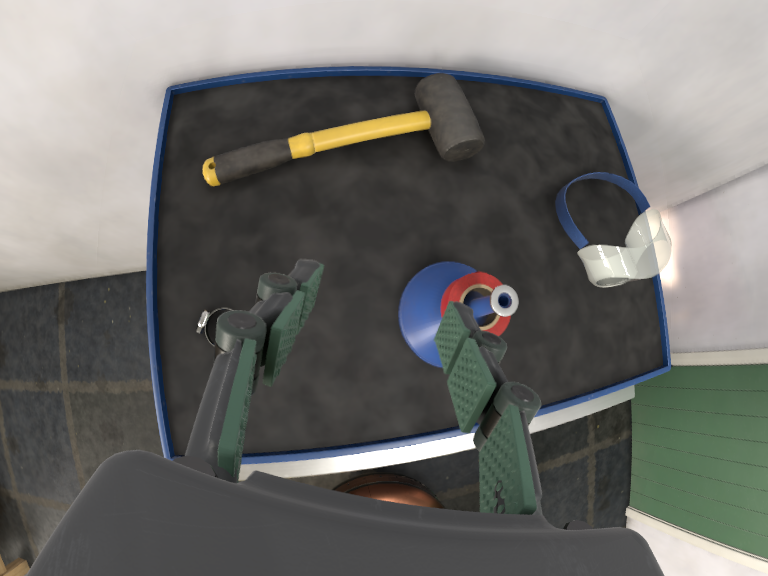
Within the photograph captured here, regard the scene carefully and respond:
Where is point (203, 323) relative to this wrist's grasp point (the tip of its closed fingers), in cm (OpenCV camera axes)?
(-18.0, 2.1, 16.8)

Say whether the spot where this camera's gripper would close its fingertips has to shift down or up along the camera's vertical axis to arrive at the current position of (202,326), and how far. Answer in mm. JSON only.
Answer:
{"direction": "down", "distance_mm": 24}

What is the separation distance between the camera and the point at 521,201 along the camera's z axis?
0.430 m

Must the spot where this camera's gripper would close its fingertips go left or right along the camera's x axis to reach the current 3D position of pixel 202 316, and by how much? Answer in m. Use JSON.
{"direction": "left", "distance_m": 0.182}

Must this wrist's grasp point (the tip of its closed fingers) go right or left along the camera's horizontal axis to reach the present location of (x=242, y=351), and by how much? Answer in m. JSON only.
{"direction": "left", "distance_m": 0.037}

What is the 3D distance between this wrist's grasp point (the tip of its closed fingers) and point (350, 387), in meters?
0.214

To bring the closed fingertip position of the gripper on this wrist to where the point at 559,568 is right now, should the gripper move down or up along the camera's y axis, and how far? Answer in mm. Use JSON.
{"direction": "down", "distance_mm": 25}

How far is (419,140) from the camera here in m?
0.420

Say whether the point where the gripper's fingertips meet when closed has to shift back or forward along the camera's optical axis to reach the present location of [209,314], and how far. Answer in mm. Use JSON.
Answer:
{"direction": "forward", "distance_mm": 172}

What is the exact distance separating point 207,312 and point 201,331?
21mm

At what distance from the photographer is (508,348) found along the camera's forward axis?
396 millimetres

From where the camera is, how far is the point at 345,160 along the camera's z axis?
40.1 centimetres

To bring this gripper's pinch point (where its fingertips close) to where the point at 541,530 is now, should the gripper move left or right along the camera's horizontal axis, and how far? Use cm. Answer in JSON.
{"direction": "right", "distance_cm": 2.8}

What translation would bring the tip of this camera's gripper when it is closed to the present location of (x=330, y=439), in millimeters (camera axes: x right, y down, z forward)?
(-53, 140, 181)

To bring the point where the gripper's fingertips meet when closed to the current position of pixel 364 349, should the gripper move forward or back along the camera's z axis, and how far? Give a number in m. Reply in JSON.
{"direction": "forward", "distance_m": 0.202}

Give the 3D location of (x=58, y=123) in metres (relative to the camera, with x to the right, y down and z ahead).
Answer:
(-0.485, -0.245, 0.352)

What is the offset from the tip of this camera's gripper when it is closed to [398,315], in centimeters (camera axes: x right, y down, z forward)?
(1.7, 1.4, 21.3)

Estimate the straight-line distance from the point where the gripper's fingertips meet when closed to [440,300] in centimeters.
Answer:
18.3
